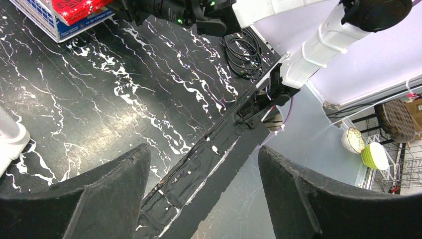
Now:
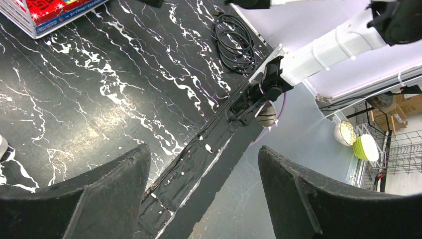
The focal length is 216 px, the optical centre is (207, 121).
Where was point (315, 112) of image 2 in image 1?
[322, 119]
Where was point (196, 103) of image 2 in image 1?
[204, 106]
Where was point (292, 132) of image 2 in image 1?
[298, 138]
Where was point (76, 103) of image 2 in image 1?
[92, 102]
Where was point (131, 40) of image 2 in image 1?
[144, 45]
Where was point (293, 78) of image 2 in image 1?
[295, 82]
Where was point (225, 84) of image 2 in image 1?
[232, 89]
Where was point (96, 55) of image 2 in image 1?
[112, 58]
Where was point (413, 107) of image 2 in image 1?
out of view
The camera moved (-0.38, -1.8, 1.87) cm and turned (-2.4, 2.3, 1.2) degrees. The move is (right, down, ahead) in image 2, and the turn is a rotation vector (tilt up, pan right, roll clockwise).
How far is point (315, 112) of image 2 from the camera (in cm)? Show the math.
Same point in image 1: (322, 119)
Lens distortion: small
Without the rotation = (322, 119) rotated by (2.4, -2.3, -1.2) degrees = (311, 108)
Parallax in x = 311 - 315 = -4 px, too small to triangulate
Depth by eye ~ 78.9 cm
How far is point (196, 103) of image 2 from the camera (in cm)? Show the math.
Same point in image 1: (204, 106)
Lens distortion: small
Without the rotation = (204, 106) rotated by (2.4, -2.3, -1.2) degrees = (195, 97)
Parallax in y = 97 - 103 = -6 px, too small to triangulate
Depth by eye ~ 54.5 cm
